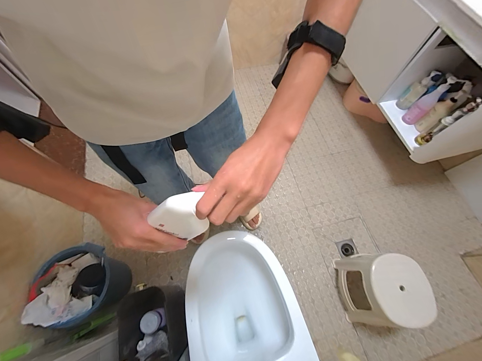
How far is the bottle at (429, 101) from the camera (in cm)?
103.2
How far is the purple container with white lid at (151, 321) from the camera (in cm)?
74.1
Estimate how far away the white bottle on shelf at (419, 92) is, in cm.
110.0
